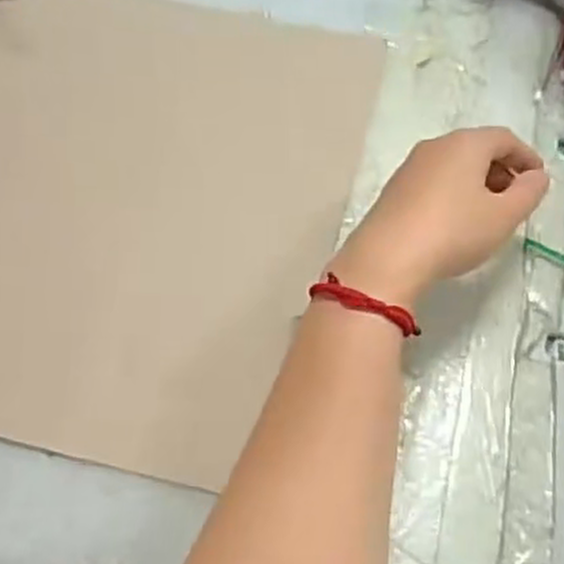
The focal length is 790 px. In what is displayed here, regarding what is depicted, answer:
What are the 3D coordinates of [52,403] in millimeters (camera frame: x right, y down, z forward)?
(-118, 63, 417)

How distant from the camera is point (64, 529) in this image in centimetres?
38.6

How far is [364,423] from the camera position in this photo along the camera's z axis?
1.129 feet

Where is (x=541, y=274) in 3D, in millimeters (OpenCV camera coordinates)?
(152, -5, 453)

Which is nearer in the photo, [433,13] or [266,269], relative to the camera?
[266,269]

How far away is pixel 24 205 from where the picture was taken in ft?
1.531

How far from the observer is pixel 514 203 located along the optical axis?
0.405 metres

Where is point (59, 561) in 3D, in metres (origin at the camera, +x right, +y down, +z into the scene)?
(-0.103, 0.130, 0.378)

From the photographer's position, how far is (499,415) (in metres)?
0.411

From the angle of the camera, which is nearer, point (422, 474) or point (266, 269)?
point (422, 474)

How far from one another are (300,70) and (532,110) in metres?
0.156

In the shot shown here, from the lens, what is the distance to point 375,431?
34.7 cm

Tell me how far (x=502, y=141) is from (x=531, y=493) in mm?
187

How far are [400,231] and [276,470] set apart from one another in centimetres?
12.4

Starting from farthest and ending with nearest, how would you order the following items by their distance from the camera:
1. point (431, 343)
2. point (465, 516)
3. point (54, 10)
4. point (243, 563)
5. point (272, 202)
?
point (54, 10) → point (272, 202) → point (431, 343) → point (465, 516) → point (243, 563)

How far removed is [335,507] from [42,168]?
27.5 centimetres

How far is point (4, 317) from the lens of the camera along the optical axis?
434mm

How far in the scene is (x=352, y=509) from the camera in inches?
13.17

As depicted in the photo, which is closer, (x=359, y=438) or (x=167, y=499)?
(x=359, y=438)

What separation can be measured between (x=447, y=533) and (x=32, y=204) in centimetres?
29.4

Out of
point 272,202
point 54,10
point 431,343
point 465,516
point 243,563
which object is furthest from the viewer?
point 54,10

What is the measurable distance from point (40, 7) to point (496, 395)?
39.0 centimetres

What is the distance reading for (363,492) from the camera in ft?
1.115
